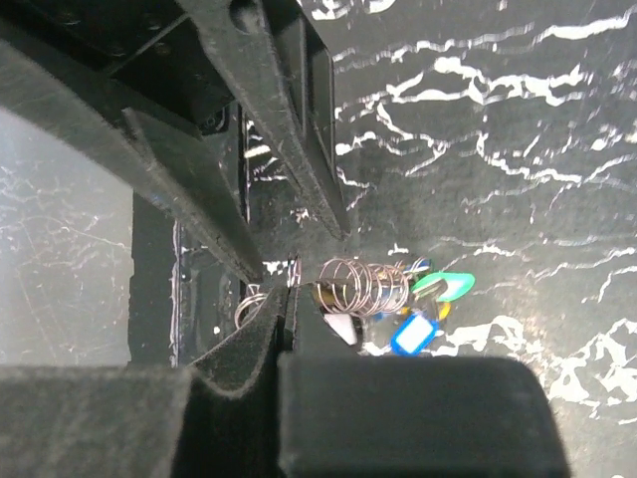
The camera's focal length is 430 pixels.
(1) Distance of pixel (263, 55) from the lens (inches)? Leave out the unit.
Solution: 4.8
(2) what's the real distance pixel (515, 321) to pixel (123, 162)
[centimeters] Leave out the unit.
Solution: 28.0
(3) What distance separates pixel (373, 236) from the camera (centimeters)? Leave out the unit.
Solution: 35.3
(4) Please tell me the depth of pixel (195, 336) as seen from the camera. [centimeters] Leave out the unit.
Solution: 38.8
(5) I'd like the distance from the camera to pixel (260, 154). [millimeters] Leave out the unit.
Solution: 400
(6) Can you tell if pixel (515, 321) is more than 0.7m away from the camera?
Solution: no
